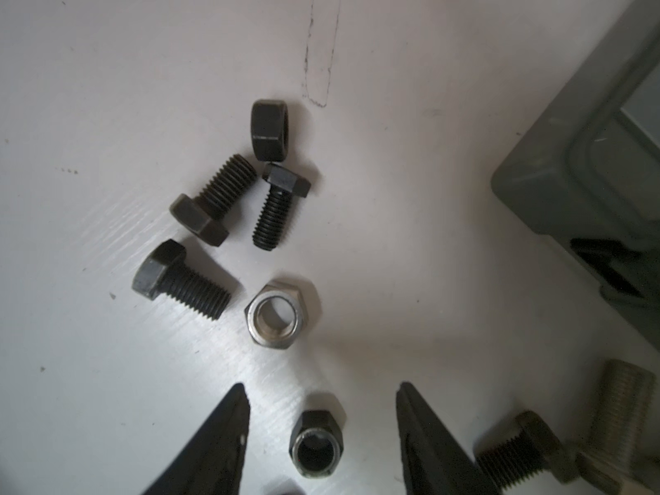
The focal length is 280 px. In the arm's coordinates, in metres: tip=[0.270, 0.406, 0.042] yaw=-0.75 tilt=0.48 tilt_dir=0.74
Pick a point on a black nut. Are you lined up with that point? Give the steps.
Black nut: at (316, 443)
Where the gripper would land: (315, 363)
Gap right in the picture ≈ 0.000 m
Gap up in the picture ≈ -0.028 m
Picture right, in the arm's axes = (cos(yaw), sin(yaw)) = (cos(-0.75), sin(-0.75)) = (0.732, -0.682)
Picture up, in the arm's axes = (-sin(yaw), cos(yaw)) = (0.682, 0.732)
Move = gap right × picture right + gap up × picture up = 0.000 × (0.732, -0.682) + (-0.028) × (0.682, 0.732) = (-0.019, -0.020) m
Target = tip + move = (0.270, 0.406) + (-0.019, -0.020) = (0.251, 0.386) m
Length of the move = √((-0.019)² + (-0.020)²) = 0.028 m
Lined up (within 0.02 m)? 0.028 ≥ 0.02, so no
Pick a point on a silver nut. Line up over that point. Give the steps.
Silver nut: at (275, 313)
Where the gripper would land: (315, 363)
Gap right in the picture ≈ -0.018 m
Gap up in the picture ≈ 0.023 m
Picture right, in the arm's axes = (cos(yaw), sin(yaw)) = (cos(-0.75), sin(-0.75)) = (0.732, -0.682)
Picture up, in the arm's axes = (-sin(yaw), cos(yaw)) = (0.682, 0.732)
Move = gap right × picture right + gap up × picture up = -0.018 × (0.732, -0.682) + 0.023 × (0.682, 0.732) = (0.003, 0.029) m
Target = tip + move = (0.270, 0.406) + (0.003, 0.029) = (0.273, 0.435) m
Length of the move = √(0.003² + 0.029²) = 0.029 m
Lined up already (within 0.02 m)? 0.029 ≥ 0.02, so no
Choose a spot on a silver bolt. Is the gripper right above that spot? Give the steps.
Silver bolt: at (620, 411)
Where the gripper would land: (315, 363)
Gap right in the picture ≈ 0.133 m
Gap up in the picture ≈ -0.015 m
Picture right, in the arm's axes = (cos(yaw), sin(yaw)) = (cos(-0.75), sin(-0.75)) = (0.732, -0.682)
Picture up, in the arm's axes = (-sin(yaw), cos(yaw)) = (0.682, 0.732)
Move = gap right × picture right + gap up × picture up = 0.133 × (0.732, -0.682) + (-0.015) × (0.682, 0.732) = (0.087, -0.102) m
Target = tip + move = (0.270, 0.406) + (0.087, -0.102) = (0.357, 0.304) m
Length of the move = √(0.087² + (-0.102)²) = 0.134 m
Lined up (within 0.02 m)? 0.134 ≥ 0.02, so no
